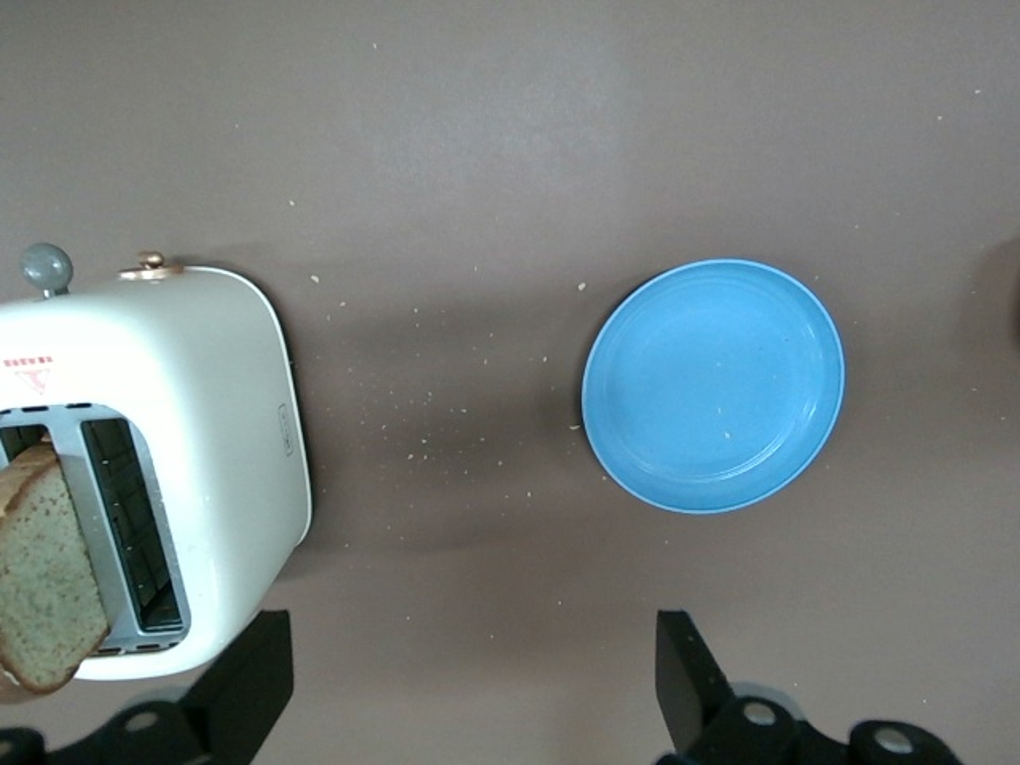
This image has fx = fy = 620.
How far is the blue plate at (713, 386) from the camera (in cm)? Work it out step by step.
True size ≈ 19.9 cm
Edges: (582, 386), (843, 386)
Apparent size = 843 - 582 = 261 px
Depth = focal length × true size / apparent size = 620 × 19.9 / 261 = 47.3 cm
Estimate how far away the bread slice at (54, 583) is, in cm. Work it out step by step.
True size ≈ 11.8 cm
Edges: (54, 453), (54, 690)
Apparent size = 690 - 453 = 237 px
Depth = focal length × true size / apparent size = 620 × 11.8 / 237 = 30.9 cm
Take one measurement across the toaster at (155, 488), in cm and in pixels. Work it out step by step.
True size ≈ 28.0 cm
Edges: (155, 254), (155, 676)
Apparent size = 676 - 254 = 422 px
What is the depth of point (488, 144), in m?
0.433
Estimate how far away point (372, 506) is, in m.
0.508
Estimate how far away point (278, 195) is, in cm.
43.9
